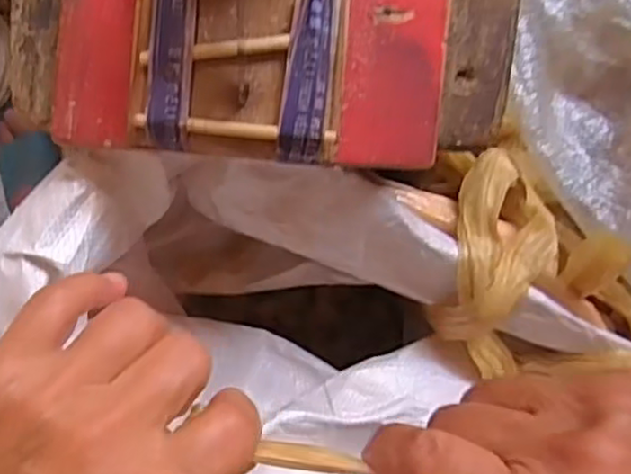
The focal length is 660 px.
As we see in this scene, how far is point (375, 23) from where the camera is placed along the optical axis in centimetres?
29.1

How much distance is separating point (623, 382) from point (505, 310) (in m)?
0.205

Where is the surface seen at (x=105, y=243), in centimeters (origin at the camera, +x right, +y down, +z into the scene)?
(-10.7, 0.3, 31.9)

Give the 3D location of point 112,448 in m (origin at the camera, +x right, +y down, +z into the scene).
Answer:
(-0.064, 0.066, 0.198)

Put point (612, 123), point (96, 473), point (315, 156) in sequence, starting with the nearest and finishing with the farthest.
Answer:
point (96, 473), point (315, 156), point (612, 123)

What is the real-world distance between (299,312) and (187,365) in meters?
0.333

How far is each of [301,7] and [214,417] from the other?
160 mm

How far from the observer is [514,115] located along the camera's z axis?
0.458 metres

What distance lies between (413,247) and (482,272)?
4.1 centimetres

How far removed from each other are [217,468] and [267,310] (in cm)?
33.9

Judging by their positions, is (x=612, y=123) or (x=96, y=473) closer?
(x=96, y=473)

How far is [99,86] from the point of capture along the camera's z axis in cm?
28.8

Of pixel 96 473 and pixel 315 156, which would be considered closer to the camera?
pixel 96 473

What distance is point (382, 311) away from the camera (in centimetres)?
56.5

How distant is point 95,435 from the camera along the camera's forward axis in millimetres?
197

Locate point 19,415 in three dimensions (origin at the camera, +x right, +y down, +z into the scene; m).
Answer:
(-0.095, 0.057, 0.196)

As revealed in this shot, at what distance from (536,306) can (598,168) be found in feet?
0.316

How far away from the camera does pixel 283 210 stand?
389 mm

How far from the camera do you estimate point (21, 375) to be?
201 mm

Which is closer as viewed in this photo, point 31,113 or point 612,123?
point 31,113

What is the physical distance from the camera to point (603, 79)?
47.0cm

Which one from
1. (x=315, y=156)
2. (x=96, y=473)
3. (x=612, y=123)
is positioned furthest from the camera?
(x=612, y=123)

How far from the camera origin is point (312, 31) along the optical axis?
266 millimetres
